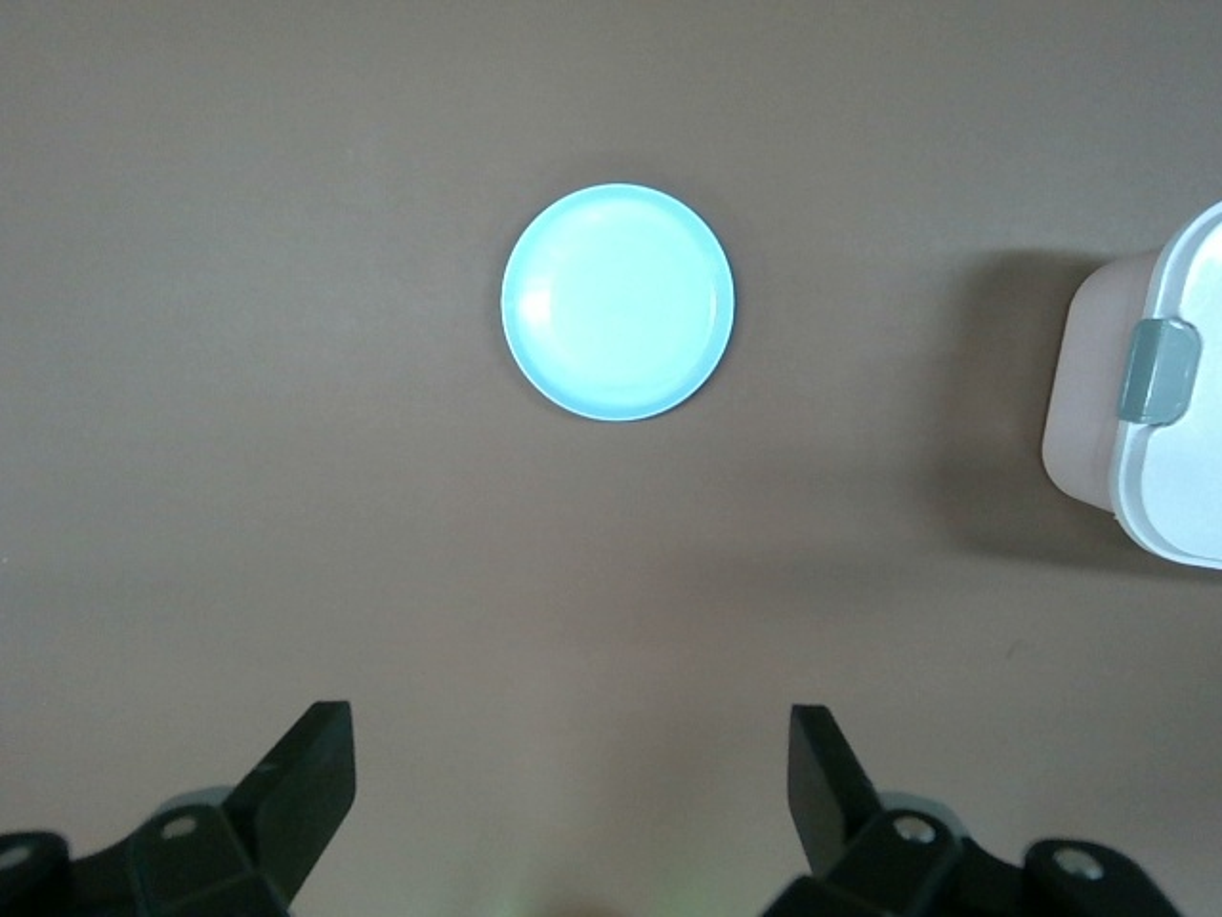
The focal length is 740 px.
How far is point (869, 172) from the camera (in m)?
0.59
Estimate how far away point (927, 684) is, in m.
0.65
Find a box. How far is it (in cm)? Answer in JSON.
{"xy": [1154, 411], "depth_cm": 46.0}
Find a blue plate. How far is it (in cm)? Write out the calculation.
Position in the image: (615, 298)
Opposite edges: (617, 184), (617, 419)
Apparent size = 419 - 184 = 235 px
Real size ≈ 18.5 cm
Distance = focal length × real size / apparent size = 740 × 18.5 / 235 = 58.3 cm
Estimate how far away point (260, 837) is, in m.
0.11
